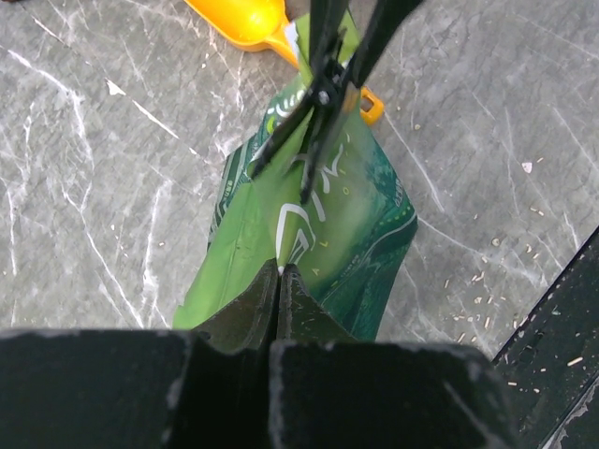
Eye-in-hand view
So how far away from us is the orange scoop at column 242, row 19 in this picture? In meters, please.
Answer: 0.320 meters
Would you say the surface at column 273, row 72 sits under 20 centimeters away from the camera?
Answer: no
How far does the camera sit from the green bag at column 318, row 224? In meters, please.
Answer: 0.166 meters
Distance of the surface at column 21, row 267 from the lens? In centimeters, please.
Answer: 33.7 centimeters
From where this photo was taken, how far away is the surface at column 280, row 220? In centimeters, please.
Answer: 14.3 centimeters
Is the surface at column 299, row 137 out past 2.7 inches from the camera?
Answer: yes
